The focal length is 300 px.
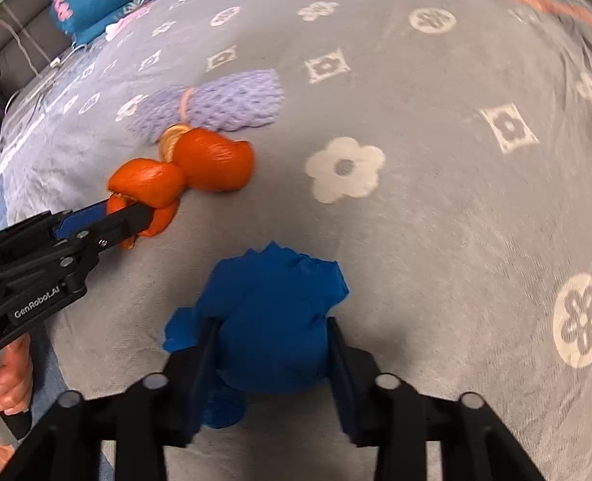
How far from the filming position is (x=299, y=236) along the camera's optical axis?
153 millimetres

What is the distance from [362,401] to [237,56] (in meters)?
0.31

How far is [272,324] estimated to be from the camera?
0.10 meters

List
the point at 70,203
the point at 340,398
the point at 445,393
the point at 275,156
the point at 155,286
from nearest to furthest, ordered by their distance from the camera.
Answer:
the point at 340,398
the point at 445,393
the point at 155,286
the point at 275,156
the point at 70,203

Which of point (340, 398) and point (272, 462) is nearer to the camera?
point (340, 398)

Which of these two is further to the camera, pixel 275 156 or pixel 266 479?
pixel 275 156

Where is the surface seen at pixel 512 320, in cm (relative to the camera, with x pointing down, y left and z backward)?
(3.5, -10.1, -10.6)

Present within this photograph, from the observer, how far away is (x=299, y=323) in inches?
4.04

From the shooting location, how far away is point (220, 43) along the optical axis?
0.29m

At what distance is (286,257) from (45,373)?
0.21 m

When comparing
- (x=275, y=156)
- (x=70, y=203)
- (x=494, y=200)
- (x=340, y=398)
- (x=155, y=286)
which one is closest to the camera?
(x=340, y=398)

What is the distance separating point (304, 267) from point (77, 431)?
0.316 feet

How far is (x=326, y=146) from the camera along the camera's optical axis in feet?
0.58

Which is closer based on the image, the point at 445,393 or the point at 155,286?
the point at 445,393

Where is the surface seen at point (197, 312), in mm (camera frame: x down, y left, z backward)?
(30, 40, -116)

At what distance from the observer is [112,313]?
161 mm

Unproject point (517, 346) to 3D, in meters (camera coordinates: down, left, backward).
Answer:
(0.046, -0.101, -0.100)

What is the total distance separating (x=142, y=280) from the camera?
0.548ft

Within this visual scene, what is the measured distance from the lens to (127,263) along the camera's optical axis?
176 millimetres

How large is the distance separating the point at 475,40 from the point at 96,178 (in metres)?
0.37

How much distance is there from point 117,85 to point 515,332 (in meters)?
0.52

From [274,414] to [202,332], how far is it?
5.2cm

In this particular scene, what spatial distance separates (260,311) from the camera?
0.344 feet
